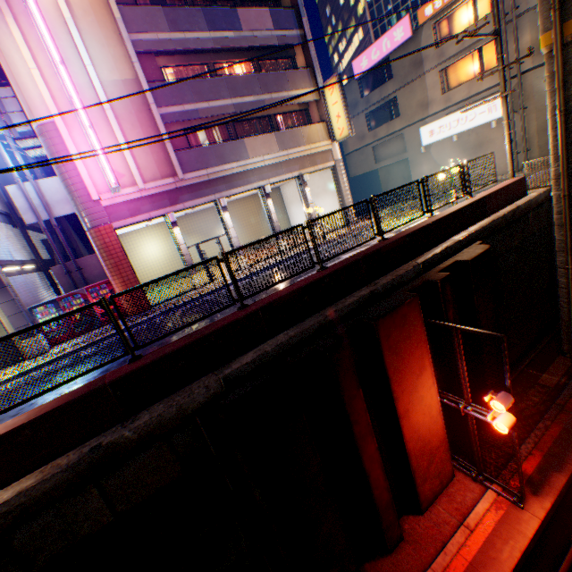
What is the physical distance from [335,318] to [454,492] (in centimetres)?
644

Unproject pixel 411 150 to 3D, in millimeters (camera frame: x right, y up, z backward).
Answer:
(11052, 11917, -25172)

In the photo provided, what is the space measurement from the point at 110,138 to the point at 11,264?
7.62 meters

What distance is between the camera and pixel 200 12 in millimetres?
14398

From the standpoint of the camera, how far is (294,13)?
1686 centimetres

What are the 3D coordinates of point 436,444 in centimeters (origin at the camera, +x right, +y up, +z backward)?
(416, -438, -790)

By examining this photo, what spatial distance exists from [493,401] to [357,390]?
3.16 m

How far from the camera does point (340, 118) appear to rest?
17.4m

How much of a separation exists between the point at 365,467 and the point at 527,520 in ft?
14.5

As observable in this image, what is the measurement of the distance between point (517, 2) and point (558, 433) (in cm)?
2283

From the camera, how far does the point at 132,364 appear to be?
205 inches

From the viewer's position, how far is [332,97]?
681 inches

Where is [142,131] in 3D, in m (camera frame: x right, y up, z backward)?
(-6.90, 7.42, -13.76)

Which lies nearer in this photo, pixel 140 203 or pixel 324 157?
pixel 140 203

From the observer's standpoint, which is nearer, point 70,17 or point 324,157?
point 70,17

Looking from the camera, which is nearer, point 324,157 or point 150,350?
point 150,350

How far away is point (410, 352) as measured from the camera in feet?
23.0

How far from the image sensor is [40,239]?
21.2 m

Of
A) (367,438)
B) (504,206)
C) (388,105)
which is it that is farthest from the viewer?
(388,105)

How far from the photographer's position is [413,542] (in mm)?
7316

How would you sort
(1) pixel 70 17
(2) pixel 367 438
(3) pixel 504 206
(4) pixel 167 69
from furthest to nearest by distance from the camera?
(4) pixel 167 69 → (1) pixel 70 17 → (3) pixel 504 206 → (2) pixel 367 438

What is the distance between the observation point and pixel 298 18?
17.0 meters

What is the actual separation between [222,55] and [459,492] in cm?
2244
